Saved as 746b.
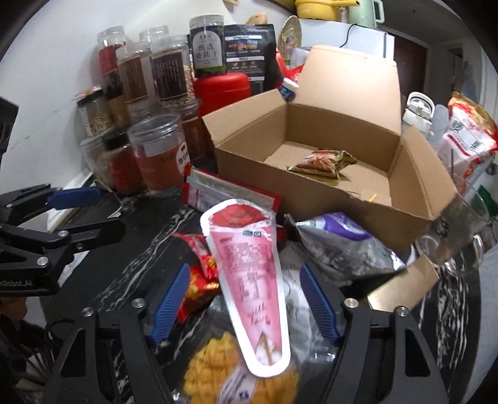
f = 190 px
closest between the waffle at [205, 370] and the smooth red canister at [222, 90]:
The waffle.
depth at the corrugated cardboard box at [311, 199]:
16 cm.
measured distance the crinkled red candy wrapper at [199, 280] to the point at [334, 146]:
34 cm.
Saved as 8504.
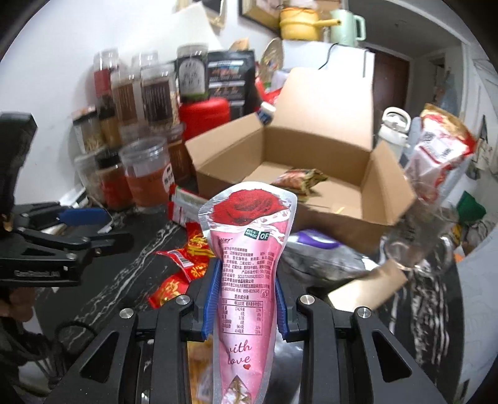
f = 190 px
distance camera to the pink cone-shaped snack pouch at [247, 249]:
11 cm.
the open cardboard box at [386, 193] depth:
19 cm.
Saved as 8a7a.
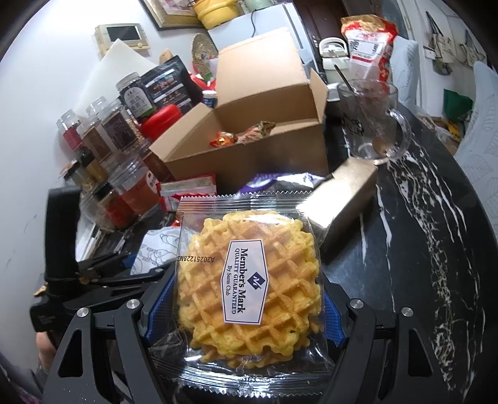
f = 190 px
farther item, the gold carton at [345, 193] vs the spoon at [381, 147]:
The spoon.
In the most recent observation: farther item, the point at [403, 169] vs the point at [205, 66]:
The point at [205, 66].
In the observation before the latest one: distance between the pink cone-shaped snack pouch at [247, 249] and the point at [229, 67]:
42 cm.
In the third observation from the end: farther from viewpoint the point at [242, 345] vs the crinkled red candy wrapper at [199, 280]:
The crinkled red candy wrapper at [199, 280].
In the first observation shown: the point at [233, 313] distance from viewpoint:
12 cm.
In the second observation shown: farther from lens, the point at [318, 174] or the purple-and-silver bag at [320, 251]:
The point at [318, 174].
